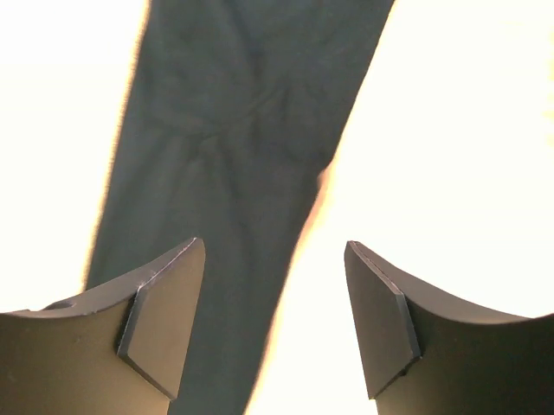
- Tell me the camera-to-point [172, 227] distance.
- ~0.355 m
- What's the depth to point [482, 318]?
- ~0.065 m
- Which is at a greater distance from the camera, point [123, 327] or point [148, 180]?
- Point [148, 180]
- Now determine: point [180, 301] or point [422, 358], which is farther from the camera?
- Point [180, 301]
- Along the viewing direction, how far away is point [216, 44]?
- ~0.349 m
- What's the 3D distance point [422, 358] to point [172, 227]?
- ~0.318 m
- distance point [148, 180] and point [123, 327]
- ~0.313 m
